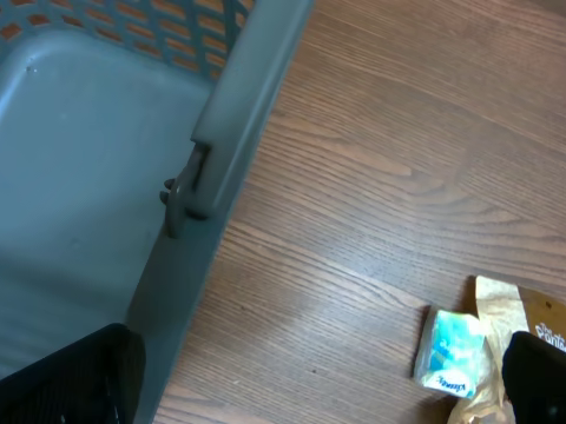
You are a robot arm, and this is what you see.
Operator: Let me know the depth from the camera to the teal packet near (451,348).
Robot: The camera is 13.9 inches from the teal packet near (451,348).
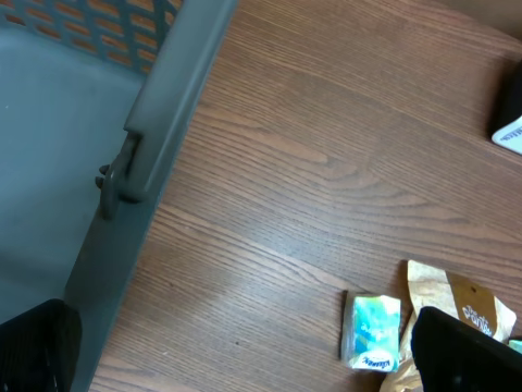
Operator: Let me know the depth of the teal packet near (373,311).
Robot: The camera is 14.0 inches from the teal packet near (373,311).
